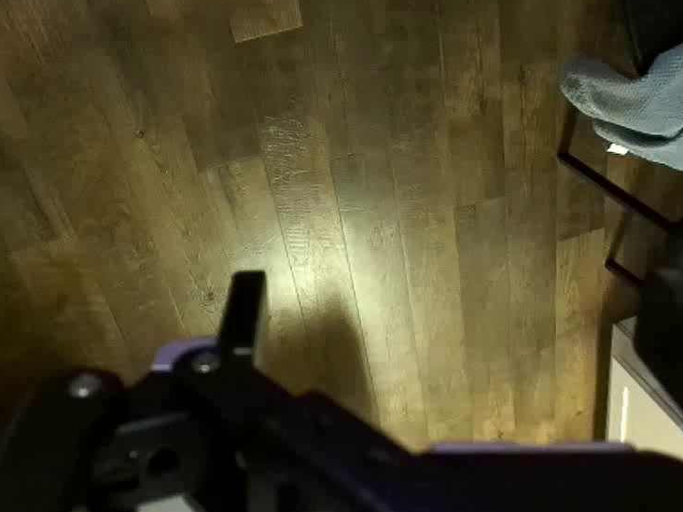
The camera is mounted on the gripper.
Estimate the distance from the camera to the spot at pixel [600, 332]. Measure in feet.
approximately 7.3 ft
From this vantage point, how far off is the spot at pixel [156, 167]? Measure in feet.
approximately 5.0 ft
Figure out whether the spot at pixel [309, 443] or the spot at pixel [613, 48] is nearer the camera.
the spot at pixel [309, 443]
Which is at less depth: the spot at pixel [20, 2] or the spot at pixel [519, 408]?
the spot at pixel [20, 2]
